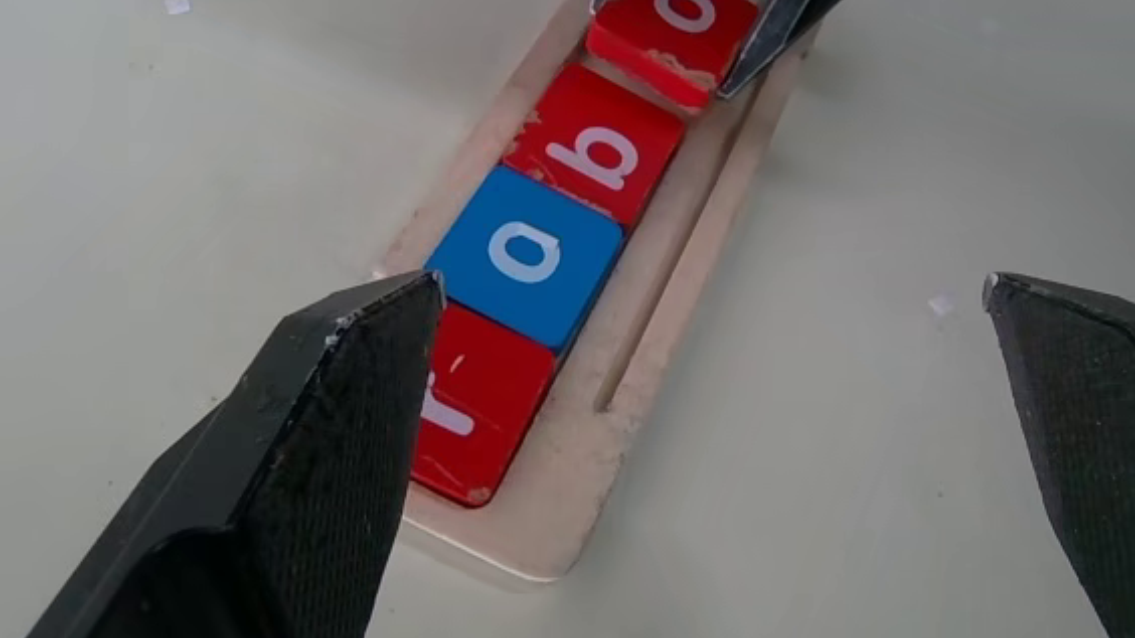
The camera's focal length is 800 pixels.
the depth at the blue block?
6.2 inches
What's the minimum gripper opening that fits around the blue block?
1.2 inches
